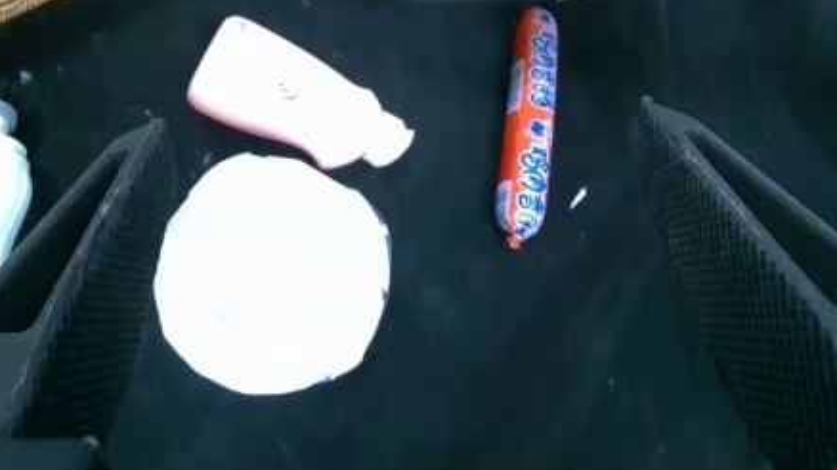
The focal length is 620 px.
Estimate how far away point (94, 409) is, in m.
0.08
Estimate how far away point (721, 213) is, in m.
0.09
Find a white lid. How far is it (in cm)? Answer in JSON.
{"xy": [394, 136], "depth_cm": 32.7}
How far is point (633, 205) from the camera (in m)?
0.41
